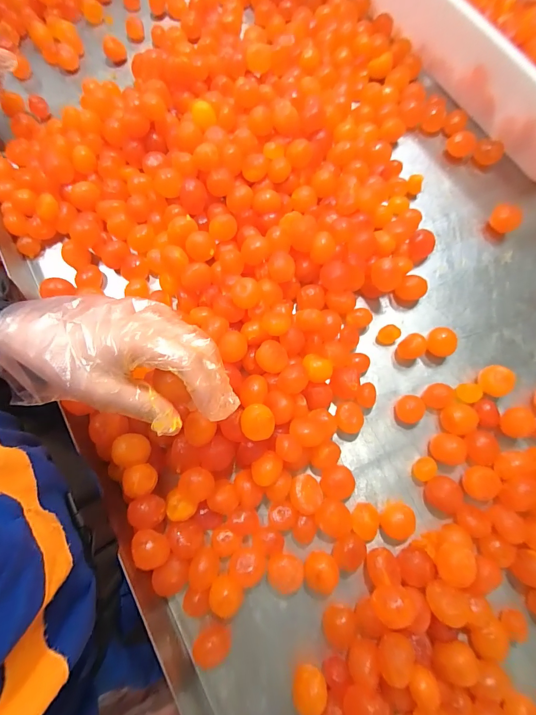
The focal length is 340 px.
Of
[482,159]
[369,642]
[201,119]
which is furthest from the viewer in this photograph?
[482,159]

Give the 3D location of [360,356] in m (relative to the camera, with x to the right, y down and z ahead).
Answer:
(0.098, -0.003, 0.369)

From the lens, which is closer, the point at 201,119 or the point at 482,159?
the point at 201,119

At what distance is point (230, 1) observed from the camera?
46.9cm

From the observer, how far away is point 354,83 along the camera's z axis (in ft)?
1.449

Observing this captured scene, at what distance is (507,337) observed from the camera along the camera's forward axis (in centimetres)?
39.0

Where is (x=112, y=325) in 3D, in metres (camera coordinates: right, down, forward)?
(-0.099, -0.021, 0.214)

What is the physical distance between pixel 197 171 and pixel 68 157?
0.493 ft

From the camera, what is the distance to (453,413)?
0.353 m

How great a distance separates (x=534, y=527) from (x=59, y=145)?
633 millimetres

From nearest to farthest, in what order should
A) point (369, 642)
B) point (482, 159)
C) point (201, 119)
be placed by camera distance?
1. point (369, 642)
2. point (201, 119)
3. point (482, 159)

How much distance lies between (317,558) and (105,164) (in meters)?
0.481

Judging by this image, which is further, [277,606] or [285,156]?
[285,156]

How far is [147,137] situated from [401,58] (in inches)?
13.88

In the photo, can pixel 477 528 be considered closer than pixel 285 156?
Yes

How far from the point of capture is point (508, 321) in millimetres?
394

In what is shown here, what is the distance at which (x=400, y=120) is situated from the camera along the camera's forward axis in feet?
1.398

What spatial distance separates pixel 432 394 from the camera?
1.198 ft

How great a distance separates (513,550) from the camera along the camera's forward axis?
1.069 feet

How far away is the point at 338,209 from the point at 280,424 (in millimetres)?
254

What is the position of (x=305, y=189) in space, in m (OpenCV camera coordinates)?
(0.045, -0.204, 0.403)

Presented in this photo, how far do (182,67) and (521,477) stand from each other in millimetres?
602

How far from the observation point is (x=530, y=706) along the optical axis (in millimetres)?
299
